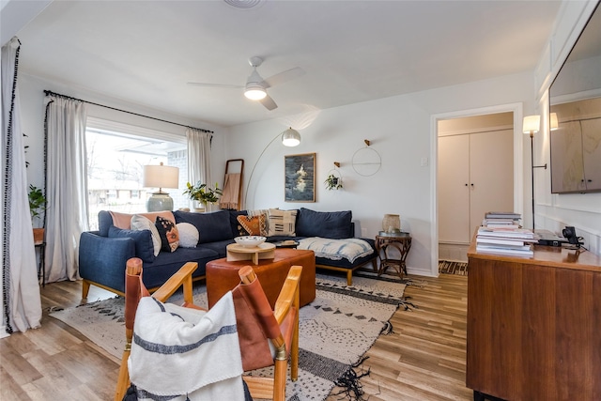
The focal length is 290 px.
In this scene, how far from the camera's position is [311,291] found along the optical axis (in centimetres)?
279

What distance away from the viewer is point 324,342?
2.06 m

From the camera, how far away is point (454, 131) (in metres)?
4.85

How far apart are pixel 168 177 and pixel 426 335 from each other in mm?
3491

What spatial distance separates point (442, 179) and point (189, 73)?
165 inches

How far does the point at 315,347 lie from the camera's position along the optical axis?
78.5 inches

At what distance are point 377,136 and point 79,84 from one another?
12.9 feet

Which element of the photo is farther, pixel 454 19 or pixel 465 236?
pixel 465 236

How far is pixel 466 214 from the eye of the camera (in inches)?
187

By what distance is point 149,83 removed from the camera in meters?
3.53

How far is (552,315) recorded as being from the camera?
1225 mm

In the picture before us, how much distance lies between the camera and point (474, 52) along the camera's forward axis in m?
2.81

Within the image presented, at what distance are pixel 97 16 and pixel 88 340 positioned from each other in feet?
7.98

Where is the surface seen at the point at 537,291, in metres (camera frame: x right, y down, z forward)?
(1.02, 0.39, 1.25)

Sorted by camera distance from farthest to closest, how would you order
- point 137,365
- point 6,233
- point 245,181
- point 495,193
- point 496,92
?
1. point 245,181
2. point 495,193
3. point 496,92
4. point 6,233
5. point 137,365

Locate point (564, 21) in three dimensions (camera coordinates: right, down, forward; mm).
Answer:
(1866, -1266, 2053)

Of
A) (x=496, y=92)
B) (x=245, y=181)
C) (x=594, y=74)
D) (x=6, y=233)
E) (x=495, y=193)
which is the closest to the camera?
(x=594, y=74)

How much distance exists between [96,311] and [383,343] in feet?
8.18

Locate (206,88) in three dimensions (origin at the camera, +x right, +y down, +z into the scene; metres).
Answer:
(-1.20, -1.42, 3.69)

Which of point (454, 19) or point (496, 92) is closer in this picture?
point (454, 19)

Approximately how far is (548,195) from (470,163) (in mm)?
2406

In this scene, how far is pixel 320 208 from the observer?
187 inches

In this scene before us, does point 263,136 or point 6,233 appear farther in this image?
point 263,136
